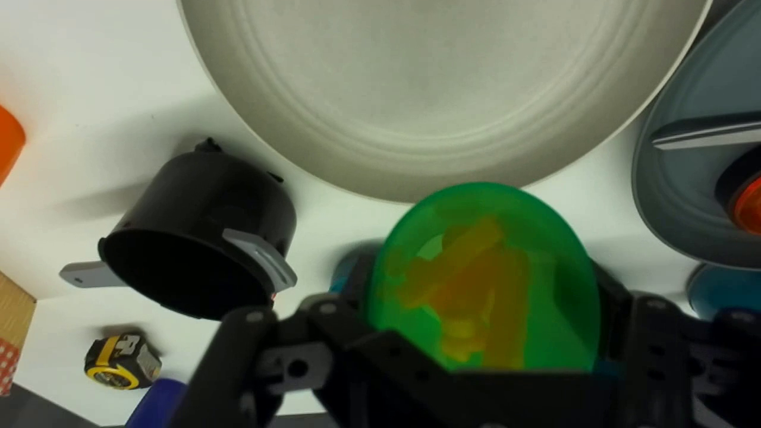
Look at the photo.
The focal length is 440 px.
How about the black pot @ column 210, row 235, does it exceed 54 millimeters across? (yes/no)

yes

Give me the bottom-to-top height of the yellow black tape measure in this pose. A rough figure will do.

I'd say 46 millimeters.

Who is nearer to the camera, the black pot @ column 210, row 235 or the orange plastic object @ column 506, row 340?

The orange plastic object.

